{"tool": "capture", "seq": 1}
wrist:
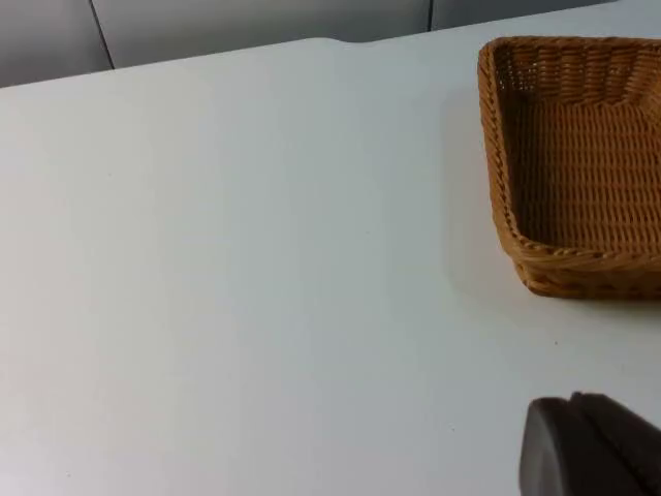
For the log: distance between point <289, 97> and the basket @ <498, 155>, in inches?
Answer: 10.4in
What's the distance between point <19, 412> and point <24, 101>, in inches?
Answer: 15.5in
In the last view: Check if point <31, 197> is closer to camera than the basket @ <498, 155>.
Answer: No
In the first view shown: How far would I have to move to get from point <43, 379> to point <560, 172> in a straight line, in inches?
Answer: 18.1in
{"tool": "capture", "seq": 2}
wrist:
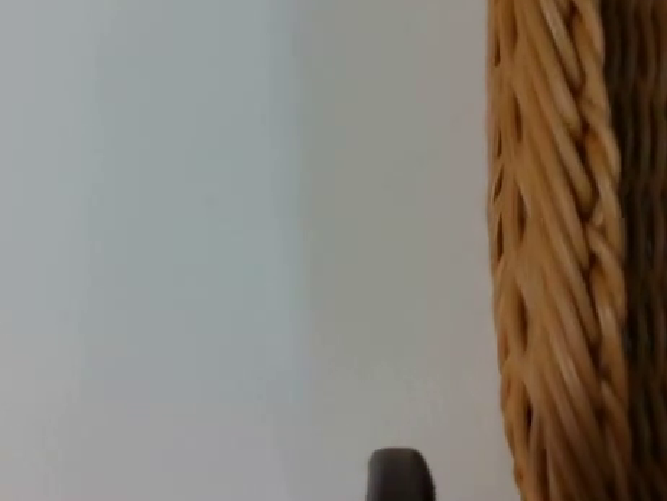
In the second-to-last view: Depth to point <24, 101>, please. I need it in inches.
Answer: 27.4in
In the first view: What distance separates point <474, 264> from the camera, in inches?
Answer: 20.2in
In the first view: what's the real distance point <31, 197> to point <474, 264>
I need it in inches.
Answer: 16.0in
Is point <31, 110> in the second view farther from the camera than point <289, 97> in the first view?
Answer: No
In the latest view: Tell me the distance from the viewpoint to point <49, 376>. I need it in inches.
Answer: 7.3in
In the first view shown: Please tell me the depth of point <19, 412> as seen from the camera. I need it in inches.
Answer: 17.5in
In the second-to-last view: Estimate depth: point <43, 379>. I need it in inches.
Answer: 18.1in
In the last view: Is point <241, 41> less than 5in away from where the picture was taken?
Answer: No
